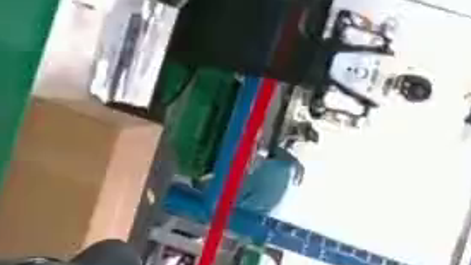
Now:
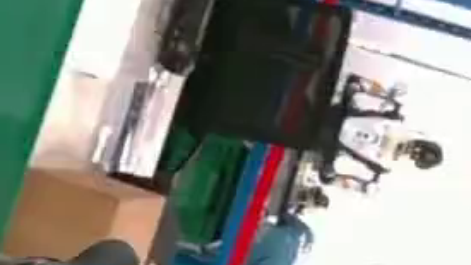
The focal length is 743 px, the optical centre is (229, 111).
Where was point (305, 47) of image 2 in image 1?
out of view
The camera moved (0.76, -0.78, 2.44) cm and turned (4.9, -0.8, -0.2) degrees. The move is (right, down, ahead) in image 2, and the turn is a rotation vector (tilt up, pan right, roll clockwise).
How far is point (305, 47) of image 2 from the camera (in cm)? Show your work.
Match in image 1: out of view, so can't triangulate
Estimated depth ≈ 212.2 cm
